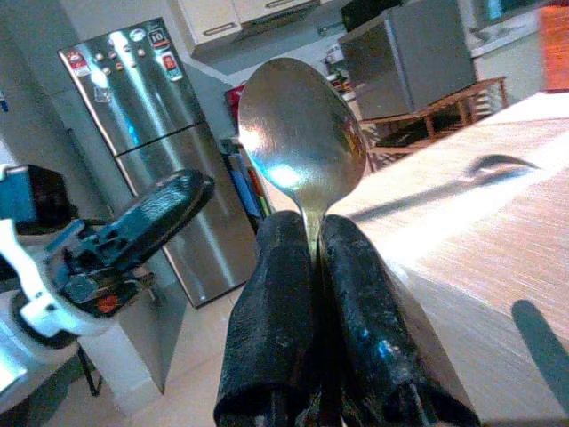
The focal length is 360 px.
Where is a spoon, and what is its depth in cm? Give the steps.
Position in the image: (300, 138)
Edge pixels: (265, 177), (356, 122)
Span in pixels = sqrt((356 - 265)^2 + (177 - 122)^2) = 106 px
Actual span ≈ 3.6 cm
Depth = focal length * actual span / span in pixels = 360 * 3.6 / 106 = 12.2 cm
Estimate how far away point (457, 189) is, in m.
0.316
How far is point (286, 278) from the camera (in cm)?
6.6
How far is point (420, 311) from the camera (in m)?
0.065
